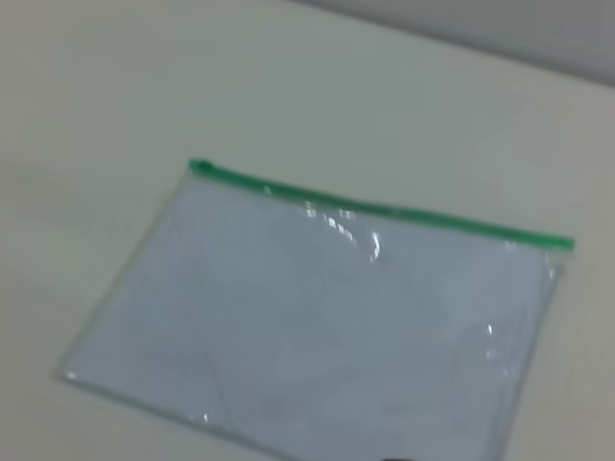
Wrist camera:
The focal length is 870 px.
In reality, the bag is 30.8cm wide.
